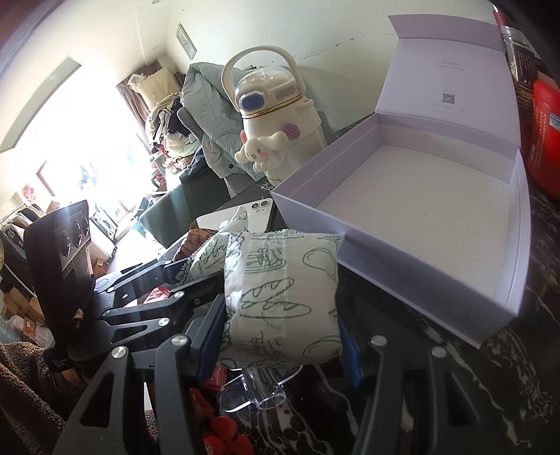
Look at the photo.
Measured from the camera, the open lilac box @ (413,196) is 20 cm away.
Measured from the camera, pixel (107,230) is 266 cm away.
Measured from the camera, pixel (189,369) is 6 cm away.
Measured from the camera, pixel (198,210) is 103 cm away.
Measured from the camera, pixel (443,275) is 9 cm away.
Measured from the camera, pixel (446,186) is 19 cm away.
